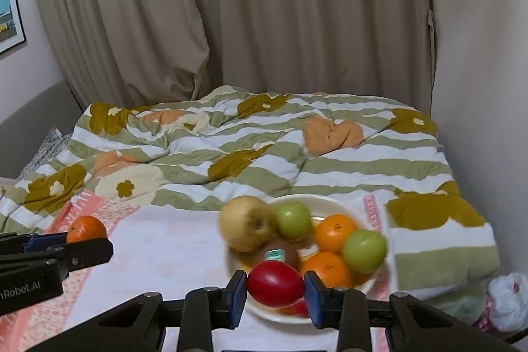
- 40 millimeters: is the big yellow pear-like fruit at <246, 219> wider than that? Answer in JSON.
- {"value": true}
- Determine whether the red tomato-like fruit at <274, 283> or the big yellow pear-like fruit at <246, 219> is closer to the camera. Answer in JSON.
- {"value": "red tomato-like fruit"}
